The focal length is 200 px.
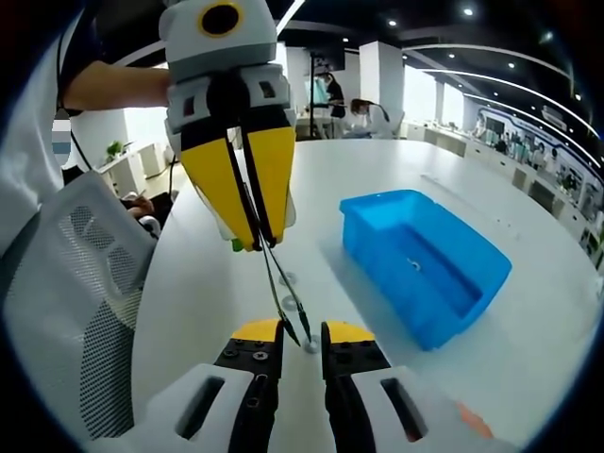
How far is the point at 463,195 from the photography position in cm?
34.2

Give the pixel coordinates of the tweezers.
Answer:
(271,275)

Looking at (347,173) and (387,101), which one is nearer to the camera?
(347,173)

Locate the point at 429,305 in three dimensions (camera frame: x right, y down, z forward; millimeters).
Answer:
(87, 51, 111)

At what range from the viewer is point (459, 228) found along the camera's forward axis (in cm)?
17.3

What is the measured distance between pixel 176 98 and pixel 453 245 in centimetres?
28.6

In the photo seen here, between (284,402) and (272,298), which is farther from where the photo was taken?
(272,298)

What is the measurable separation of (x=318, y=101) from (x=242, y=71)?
1.900m

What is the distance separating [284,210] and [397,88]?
15.014 ft

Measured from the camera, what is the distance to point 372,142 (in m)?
0.724

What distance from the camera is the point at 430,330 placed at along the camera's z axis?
109 millimetres

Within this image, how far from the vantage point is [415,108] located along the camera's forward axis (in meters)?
3.415

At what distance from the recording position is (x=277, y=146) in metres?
0.075

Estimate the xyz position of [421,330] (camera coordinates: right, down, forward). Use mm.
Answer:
(90, 76, 119)

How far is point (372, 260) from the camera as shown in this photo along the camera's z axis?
174 millimetres

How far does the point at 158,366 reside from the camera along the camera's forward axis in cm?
10.2

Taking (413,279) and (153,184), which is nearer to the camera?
(413,279)

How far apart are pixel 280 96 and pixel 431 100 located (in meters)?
5.623
